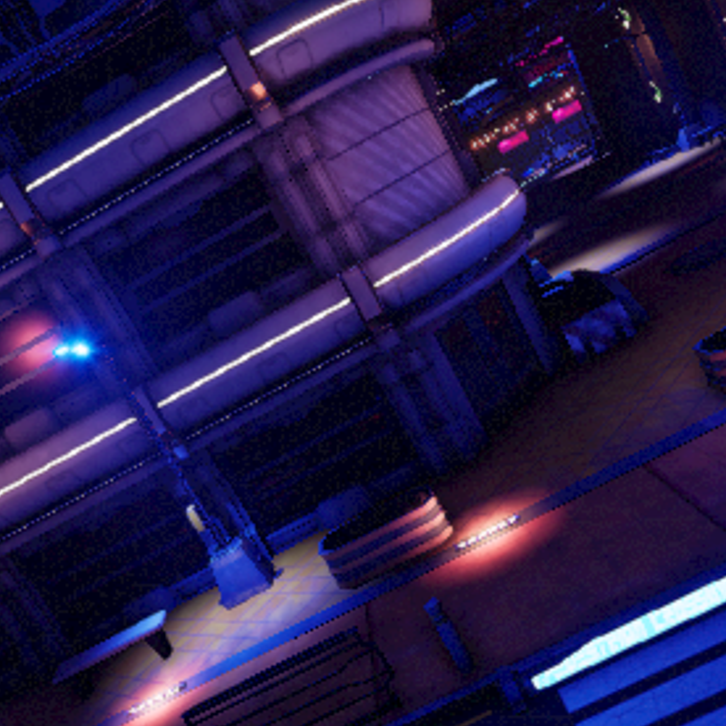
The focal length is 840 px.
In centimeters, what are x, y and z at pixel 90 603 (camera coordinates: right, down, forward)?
(-620, 550, 1839)

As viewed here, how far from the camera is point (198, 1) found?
1605cm

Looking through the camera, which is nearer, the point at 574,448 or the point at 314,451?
the point at 574,448

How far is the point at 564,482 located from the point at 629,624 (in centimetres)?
456

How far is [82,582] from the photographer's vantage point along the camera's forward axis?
60.0 ft

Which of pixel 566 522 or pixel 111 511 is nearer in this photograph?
pixel 566 522

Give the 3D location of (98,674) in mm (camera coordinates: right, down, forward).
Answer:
(-5505, 6505, 16716)

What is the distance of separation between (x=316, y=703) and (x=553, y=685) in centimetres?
359

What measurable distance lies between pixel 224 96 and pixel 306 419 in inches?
261

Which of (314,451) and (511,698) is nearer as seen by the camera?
(511,698)

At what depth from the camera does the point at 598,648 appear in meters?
9.91

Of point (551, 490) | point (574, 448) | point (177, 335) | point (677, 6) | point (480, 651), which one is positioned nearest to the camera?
point (480, 651)

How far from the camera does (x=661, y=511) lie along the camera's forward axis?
12.0 metres

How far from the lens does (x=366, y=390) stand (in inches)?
705

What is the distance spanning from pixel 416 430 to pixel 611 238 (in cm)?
1711

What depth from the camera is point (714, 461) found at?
41.4 ft

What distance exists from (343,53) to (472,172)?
4.64m

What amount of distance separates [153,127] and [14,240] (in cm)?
346

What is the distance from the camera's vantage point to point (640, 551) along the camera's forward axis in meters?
11.3

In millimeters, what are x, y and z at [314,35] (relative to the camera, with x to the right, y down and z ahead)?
(-927, -5830, 15659)

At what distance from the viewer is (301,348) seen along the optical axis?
16.4m

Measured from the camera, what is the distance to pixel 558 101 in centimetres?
7316

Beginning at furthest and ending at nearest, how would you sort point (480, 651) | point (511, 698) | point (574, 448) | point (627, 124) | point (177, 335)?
point (627, 124), point (177, 335), point (574, 448), point (480, 651), point (511, 698)
